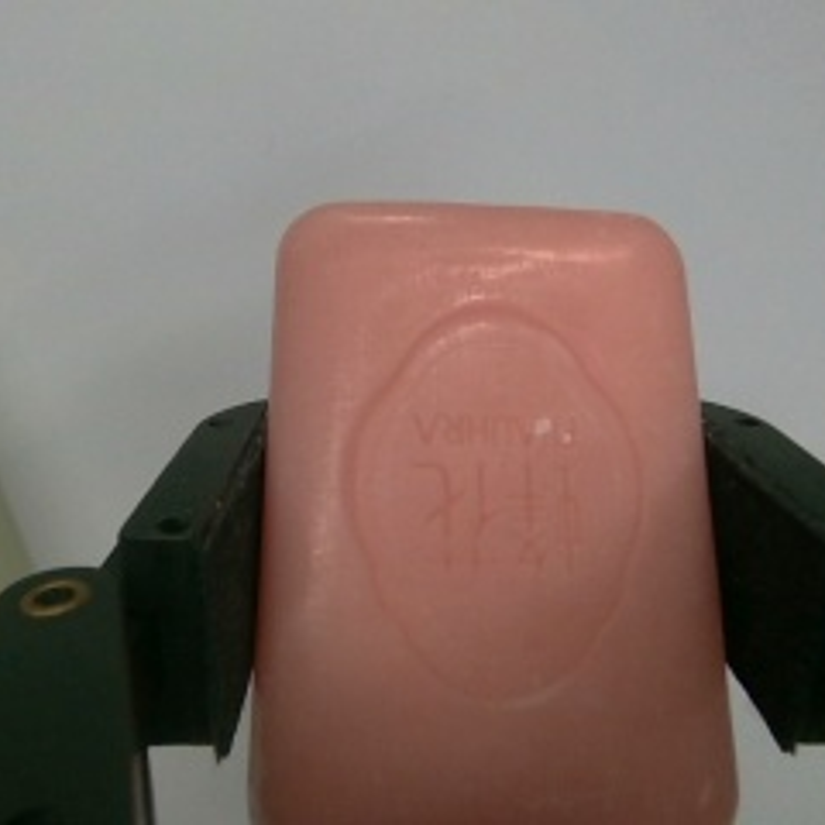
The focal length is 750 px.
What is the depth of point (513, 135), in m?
0.24
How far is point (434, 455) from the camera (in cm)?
7.2
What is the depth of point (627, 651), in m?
0.07
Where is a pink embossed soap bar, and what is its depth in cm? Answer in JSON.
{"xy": [489, 672], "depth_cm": 6.8}
